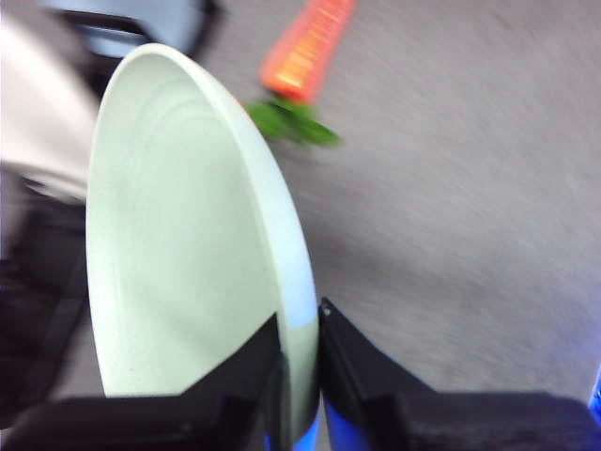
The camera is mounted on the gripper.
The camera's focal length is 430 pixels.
Question: Relative to the camera, is the green plate @ (178, 244) farther off than the spot at pixel (159, 70)?
Answer: Yes

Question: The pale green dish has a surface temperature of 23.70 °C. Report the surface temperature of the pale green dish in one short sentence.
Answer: The pale green dish has a surface temperature of 23.70 °C.

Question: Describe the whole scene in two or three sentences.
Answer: A pale green, plate-like dish is tilted on its edge close to the camera, with dark gripper fingers at the bottom of the view. Behind it, on a grey surface, lies an orange carrot with green leaves. Blurry white, black and bluish-grey objects fill the left side.

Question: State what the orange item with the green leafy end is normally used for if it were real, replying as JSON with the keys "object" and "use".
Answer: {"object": "carrot", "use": "eating or cooking as a vegetable"}

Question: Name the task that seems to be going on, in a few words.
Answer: Picking up or moving a dish

Question: Measure how far the spot at pixel (18, 96) and the green plate @ (178, 244) are from each other.
Answer: 27.1 centimetres

